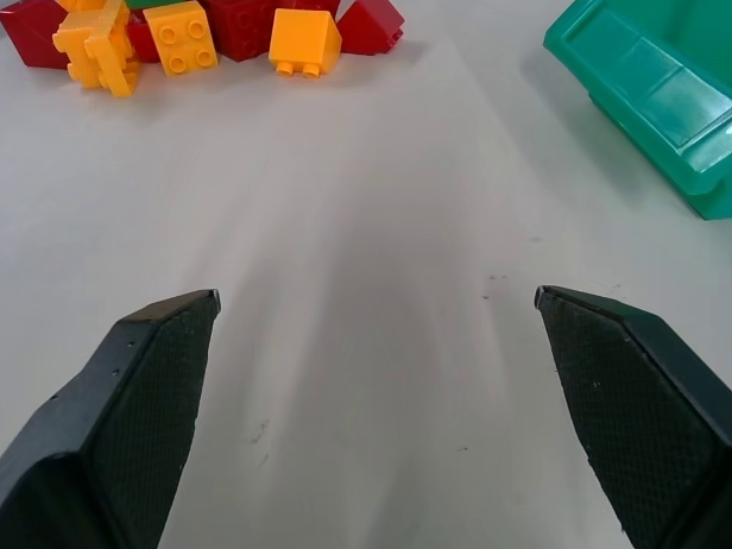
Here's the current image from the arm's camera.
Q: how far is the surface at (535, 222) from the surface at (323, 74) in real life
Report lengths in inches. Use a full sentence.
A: In the real scene, the surface at (323, 74) and the surface at (535, 222) are separated by 6 inches, point to point.
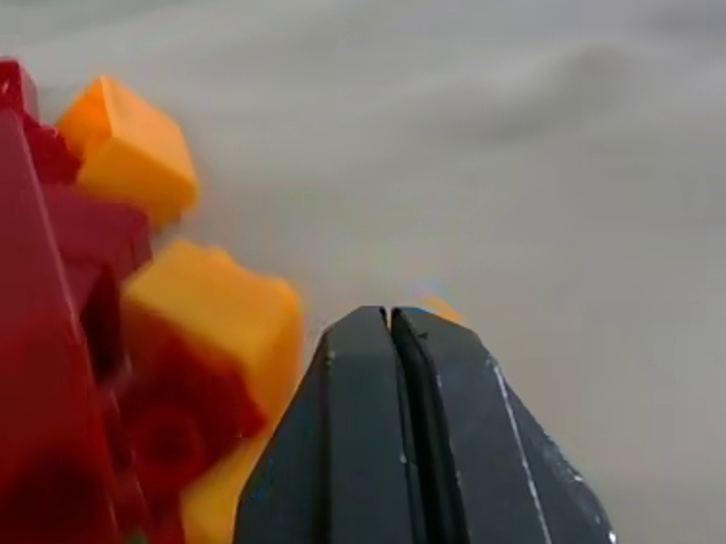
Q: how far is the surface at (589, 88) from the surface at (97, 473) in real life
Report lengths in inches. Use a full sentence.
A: In the real scene, the surface at (97, 473) and the surface at (589, 88) are separated by 8 inches, point to point.
